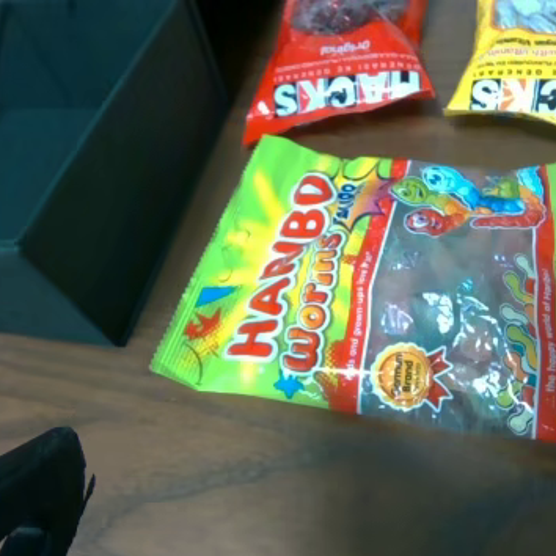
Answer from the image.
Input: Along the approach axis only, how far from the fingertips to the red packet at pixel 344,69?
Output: ~25.2 centimeters
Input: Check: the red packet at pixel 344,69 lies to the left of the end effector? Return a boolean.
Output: false
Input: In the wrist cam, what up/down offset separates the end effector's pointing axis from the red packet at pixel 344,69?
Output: 5.9 centimeters up
